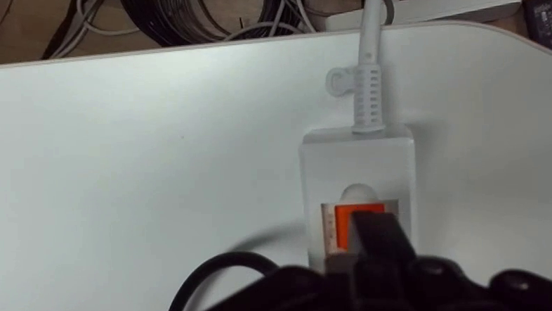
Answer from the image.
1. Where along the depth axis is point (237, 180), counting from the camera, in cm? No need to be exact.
About 27 cm
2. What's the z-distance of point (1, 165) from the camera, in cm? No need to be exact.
About 28 cm
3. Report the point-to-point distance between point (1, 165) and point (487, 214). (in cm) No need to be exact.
About 26 cm
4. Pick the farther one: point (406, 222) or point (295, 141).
Point (295, 141)
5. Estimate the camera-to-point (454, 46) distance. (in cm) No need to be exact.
About 24 cm
